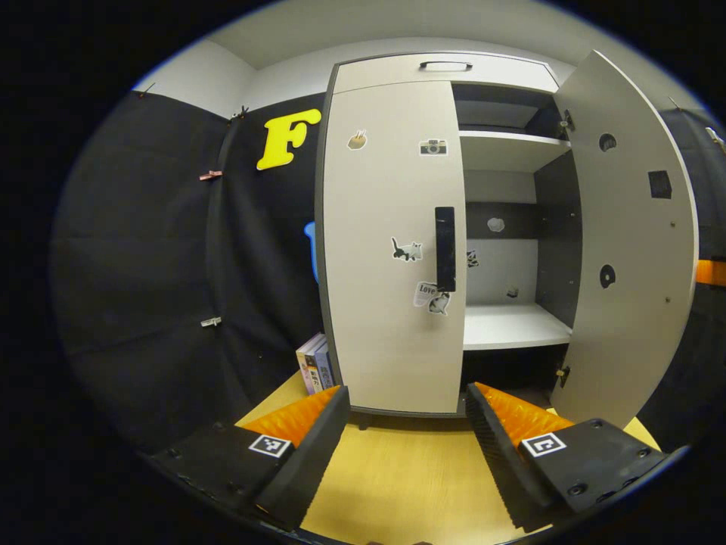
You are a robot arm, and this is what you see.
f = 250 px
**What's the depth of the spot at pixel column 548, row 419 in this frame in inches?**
around 2.6 inches

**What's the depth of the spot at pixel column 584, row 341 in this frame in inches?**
around 11.5 inches

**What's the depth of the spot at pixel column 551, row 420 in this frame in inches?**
around 2.6 inches

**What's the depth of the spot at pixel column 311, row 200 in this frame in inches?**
around 34.5 inches

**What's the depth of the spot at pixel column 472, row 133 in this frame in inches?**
around 14.2 inches

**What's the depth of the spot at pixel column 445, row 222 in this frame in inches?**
around 13.3 inches

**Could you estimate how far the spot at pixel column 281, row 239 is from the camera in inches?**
around 36.5 inches

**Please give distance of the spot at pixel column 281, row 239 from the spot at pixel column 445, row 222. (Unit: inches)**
around 29.3 inches

